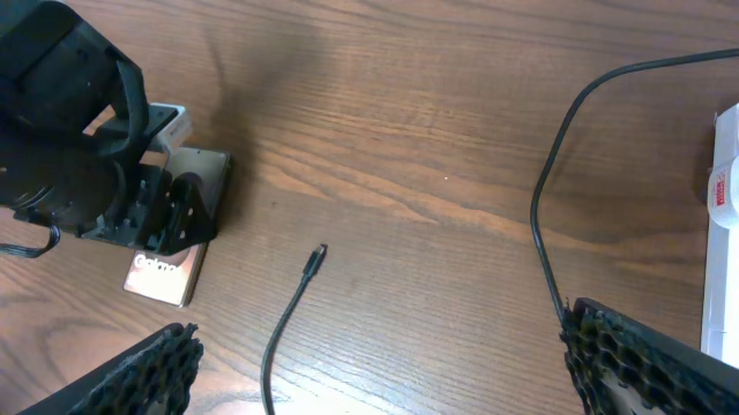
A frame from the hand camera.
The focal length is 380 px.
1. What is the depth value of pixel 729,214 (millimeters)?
247 mm
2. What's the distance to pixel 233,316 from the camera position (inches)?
13.8 in
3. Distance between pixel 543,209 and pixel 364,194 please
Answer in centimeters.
15.6 cm
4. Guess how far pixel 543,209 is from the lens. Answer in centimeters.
31.3 cm
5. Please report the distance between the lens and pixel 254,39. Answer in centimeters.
43.5 cm
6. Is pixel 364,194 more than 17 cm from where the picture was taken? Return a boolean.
true
